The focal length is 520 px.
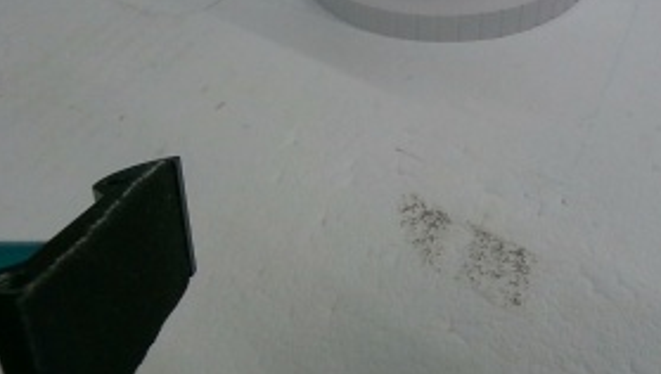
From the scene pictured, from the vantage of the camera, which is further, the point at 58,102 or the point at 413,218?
the point at 58,102

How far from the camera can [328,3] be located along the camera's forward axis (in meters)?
0.266

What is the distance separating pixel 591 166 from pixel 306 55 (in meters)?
0.138

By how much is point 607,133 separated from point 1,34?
30.8 cm

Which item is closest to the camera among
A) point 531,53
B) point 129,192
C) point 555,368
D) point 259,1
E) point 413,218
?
point 129,192

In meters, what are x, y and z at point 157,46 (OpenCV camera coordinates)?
(-0.087, -0.072, 0.267)

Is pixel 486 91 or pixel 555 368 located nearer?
pixel 555 368

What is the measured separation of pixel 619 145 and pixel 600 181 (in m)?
0.021

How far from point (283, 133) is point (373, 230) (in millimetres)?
62

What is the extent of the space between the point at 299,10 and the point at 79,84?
0.114m

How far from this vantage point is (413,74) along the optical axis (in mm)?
232

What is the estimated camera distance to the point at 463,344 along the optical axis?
156mm

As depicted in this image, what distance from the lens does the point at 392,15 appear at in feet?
0.802

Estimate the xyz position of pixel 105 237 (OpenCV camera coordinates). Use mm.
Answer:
(-30, 7, 73)

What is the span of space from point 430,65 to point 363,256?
0.341 feet

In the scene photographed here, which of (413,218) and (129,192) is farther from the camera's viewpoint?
(413,218)

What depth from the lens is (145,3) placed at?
0.958ft

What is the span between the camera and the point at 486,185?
191 millimetres

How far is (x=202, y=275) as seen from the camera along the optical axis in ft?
0.605

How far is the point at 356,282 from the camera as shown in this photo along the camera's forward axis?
0.175 metres

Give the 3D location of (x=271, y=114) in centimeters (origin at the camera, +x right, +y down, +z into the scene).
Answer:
(-2.5, -3.2, 22.8)

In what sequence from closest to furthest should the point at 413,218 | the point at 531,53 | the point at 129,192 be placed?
1. the point at 129,192
2. the point at 413,218
3. the point at 531,53

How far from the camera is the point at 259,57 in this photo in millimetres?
253
